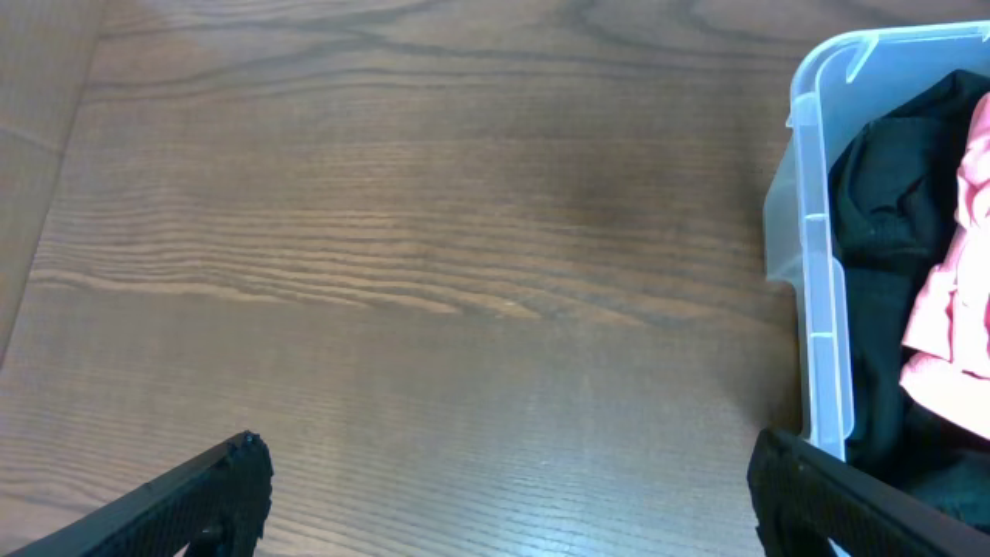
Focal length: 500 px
Operator: Is the gripper going to be short of the pink garment @ 947,372 even after moving 84 mm in the direction it points?
Robot: Yes.
Operator: What's the sideways correction so the jaws line up with the pink garment @ 947,372?
Robot: Right: 205 mm.
